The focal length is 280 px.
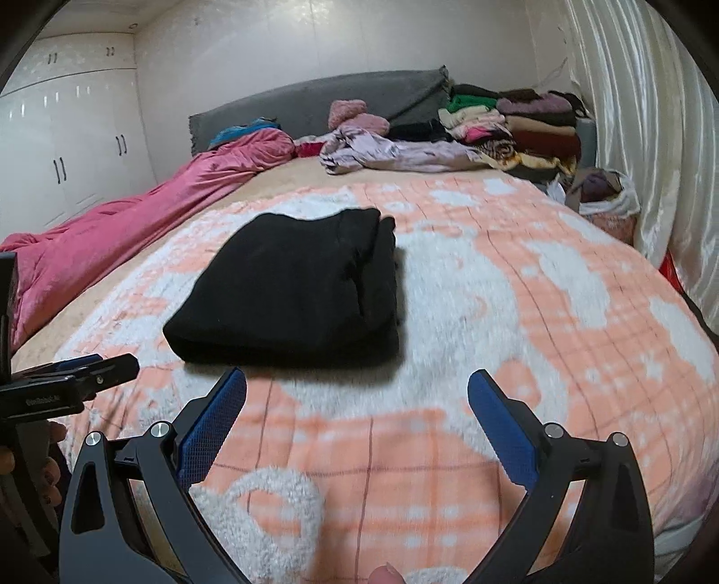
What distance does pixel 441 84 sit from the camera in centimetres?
153.5

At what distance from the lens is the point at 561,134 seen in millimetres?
1114

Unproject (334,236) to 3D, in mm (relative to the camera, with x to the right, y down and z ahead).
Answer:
(-24, -62, 283)

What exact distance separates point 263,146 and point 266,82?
96.7 cm

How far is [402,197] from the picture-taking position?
55.8cm

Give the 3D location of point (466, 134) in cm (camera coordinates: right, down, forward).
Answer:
(65.3, -96.2, 134.7)

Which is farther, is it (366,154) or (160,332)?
(366,154)

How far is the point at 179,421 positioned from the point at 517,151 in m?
1.813

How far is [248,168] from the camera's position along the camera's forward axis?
1.185 metres

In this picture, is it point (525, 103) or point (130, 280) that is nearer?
point (130, 280)

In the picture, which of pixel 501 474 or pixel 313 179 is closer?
pixel 501 474

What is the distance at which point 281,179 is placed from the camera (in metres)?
0.996

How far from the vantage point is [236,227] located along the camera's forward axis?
545 millimetres

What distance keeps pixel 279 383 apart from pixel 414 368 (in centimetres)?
10.2

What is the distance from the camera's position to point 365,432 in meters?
0.161

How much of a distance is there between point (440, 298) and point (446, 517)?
189 mm

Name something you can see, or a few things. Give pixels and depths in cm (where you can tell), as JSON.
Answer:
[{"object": "pink quilt", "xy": [148, 211], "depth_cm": 65.9}, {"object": "white curtain", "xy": [652, 135]}, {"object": "bag", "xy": [602, 198]}, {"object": "crumpled lilac garment", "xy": [387, 153]}]

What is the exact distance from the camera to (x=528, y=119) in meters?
1.172
